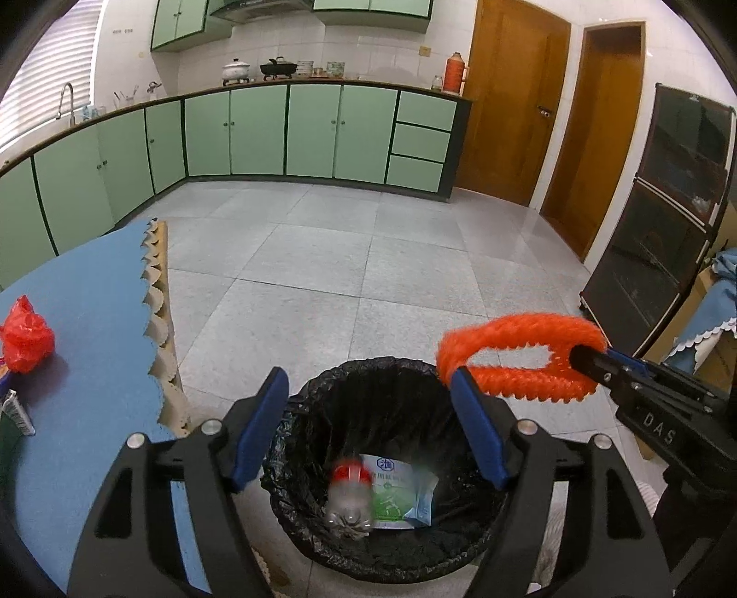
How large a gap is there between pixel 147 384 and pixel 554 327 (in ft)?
0.795

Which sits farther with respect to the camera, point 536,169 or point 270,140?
point 536,169

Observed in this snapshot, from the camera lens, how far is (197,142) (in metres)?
1.635

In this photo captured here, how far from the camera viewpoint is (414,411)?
469 mm

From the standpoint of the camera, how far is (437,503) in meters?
0.426

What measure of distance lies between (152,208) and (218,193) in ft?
1.707

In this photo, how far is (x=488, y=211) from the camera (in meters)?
1.942

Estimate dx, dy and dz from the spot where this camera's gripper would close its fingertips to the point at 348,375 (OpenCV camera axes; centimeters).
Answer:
(-3.3, 7.3, 27.7)

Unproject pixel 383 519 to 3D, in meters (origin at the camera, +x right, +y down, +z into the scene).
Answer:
(0.021, 0.385, 0.395)

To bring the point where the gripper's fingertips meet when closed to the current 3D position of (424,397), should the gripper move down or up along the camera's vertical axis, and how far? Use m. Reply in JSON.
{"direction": "down", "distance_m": 0.122}

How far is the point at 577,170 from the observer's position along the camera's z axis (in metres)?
1.759

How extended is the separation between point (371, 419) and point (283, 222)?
120.0 centimetres

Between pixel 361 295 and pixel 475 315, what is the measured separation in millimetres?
431

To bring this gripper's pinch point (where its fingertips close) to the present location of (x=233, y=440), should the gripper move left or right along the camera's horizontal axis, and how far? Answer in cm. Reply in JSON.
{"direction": "left", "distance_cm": 4.3}

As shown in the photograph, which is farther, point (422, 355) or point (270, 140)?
point (270, 140)

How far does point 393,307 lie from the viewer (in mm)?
991

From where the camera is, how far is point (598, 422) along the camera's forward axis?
672 mm

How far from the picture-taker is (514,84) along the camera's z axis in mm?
1597

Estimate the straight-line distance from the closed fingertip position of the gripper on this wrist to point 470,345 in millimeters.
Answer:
54

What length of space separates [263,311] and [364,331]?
1.130 feet

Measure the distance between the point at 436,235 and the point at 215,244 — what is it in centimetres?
113.1

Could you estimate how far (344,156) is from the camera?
5.650ft

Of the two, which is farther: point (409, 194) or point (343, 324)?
point (409, 194)

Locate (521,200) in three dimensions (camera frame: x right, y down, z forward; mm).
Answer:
(1410, -964, 2279)

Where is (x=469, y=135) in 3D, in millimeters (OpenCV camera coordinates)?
(818, -1398, 1976)

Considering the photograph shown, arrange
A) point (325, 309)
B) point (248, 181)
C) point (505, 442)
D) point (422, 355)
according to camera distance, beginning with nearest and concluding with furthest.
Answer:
point (505, 442) → point (422, 355) → point (325, 309) → point (248, 181)

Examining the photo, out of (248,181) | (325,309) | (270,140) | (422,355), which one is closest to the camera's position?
(422,355)
